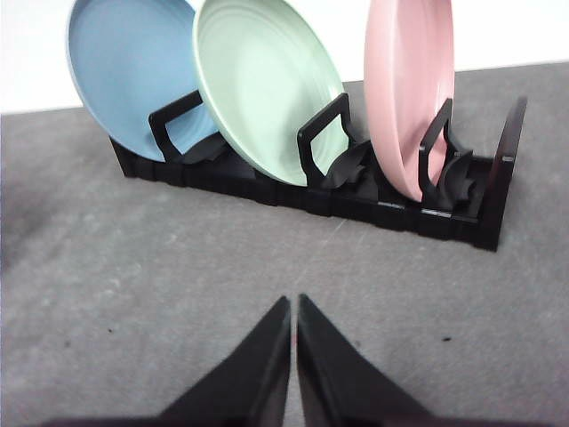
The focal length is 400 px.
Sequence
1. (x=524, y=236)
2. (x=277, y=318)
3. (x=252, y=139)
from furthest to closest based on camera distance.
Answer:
(x=252, y=139), (x=524, y=236), (x=277, y=318)

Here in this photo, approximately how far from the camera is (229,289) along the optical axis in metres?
0.300

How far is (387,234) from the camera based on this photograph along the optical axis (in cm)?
33.4

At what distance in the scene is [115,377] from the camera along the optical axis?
0.244 meters

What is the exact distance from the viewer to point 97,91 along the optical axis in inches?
15.73

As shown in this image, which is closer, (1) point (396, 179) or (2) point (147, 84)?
(1) point (396, 179)

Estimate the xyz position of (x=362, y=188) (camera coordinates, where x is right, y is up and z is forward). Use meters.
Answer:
(0.068, 0.024, 0.390)

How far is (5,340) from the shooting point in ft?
0.920

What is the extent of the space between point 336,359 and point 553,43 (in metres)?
0.752

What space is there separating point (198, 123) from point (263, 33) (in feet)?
0.471

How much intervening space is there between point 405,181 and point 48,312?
0.280 m

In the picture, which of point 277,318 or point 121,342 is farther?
point 121,342

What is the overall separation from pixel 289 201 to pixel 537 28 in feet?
1.765

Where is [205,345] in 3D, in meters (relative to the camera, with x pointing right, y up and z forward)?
(-0.055, -0.085, 0.258)

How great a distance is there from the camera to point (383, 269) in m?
0.300

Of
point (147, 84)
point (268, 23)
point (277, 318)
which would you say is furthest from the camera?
point (147, 84)

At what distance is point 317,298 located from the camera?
28.4 cm

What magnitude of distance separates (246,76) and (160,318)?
23.2 centimetres

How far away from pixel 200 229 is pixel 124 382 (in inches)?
6.19

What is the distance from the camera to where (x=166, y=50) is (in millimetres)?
478

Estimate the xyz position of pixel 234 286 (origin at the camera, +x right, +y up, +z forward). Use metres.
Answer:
(-0.044, -0.056, 0.304)

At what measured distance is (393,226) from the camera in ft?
1.103

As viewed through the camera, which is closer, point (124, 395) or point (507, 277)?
point (124, 395)
